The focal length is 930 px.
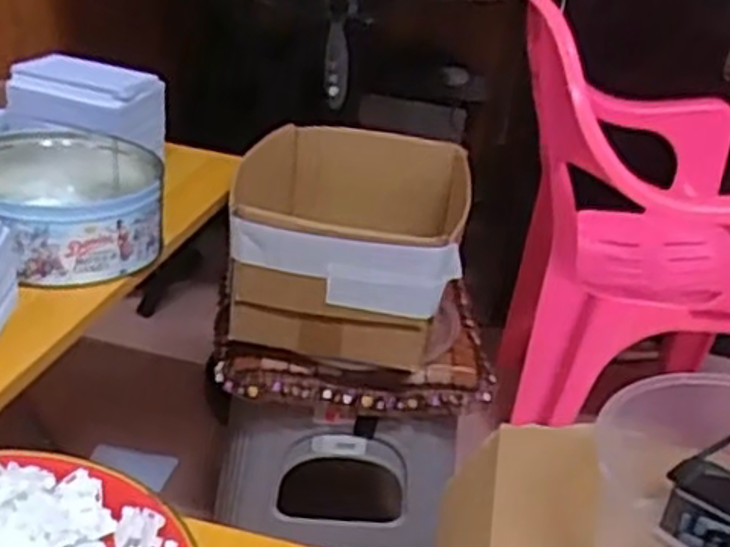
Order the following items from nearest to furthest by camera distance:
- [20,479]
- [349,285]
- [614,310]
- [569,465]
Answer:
[20,479], [569,465], [349,285], [614,310]

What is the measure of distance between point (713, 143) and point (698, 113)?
53 mm

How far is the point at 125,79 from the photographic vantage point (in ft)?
2.88

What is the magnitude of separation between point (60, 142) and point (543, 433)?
493 mm

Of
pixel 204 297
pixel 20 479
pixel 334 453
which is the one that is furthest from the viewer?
pixel 204 297

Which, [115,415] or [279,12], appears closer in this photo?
[279,12]

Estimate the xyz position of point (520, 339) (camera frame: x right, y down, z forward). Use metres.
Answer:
(0.238, 0.104, 1.432)

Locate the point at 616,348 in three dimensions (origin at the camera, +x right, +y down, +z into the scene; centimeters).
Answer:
(33.3, 10.2, 124.0)

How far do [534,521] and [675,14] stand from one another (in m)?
0.79

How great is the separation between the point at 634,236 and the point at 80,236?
0.90 metres

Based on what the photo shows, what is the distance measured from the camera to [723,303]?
1.18m

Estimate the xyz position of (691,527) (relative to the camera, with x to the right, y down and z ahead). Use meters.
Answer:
(0.195, 0.153, 0.547)

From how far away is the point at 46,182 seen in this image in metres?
0.85

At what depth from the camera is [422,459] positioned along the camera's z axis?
1.00 meters

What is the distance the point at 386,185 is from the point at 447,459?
30.5 cm

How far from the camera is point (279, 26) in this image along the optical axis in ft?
4.29

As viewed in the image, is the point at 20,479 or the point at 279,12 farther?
the point at 279,12

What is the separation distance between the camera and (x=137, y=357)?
4.897ft

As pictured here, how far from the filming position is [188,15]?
55.43 inches

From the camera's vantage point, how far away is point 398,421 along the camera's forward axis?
97.4 centimetres

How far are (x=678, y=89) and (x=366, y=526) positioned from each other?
735 millimetres

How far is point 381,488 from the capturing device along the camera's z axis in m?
1.01

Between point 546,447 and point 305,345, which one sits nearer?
point 546,447
